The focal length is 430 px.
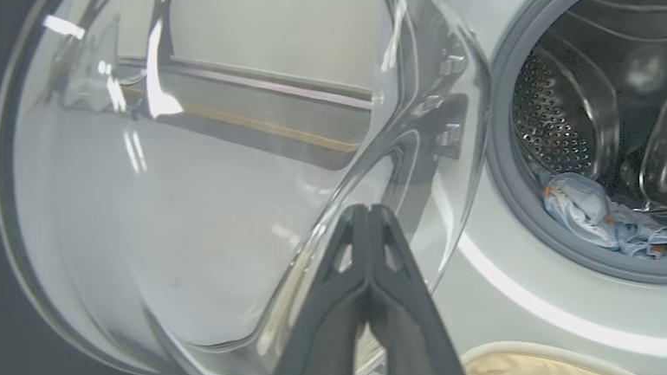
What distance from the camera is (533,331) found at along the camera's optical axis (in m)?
0.50

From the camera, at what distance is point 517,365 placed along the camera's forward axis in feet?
1.62

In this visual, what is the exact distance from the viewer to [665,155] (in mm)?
641

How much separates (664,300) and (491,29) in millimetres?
344

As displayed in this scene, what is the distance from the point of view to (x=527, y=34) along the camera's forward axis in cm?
39.4

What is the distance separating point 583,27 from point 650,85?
0.14 metres

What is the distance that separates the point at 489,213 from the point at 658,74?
403mm

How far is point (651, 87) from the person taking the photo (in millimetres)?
619

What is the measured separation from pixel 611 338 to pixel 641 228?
5.16 inches

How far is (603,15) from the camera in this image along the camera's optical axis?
62.2 cm

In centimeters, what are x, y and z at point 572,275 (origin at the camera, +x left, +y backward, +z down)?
(-27.8, -47.2, 10.5)

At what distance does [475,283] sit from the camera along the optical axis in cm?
52.6

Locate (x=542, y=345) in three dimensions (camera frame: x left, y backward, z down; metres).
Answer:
(-0.250, -0.489, 0.192)

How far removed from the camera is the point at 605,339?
1.504 ft

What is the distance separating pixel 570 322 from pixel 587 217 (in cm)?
12.7

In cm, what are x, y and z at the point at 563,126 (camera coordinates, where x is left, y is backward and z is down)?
(-42.6, -74.2, -11.3)

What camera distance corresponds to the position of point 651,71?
0.61 meters
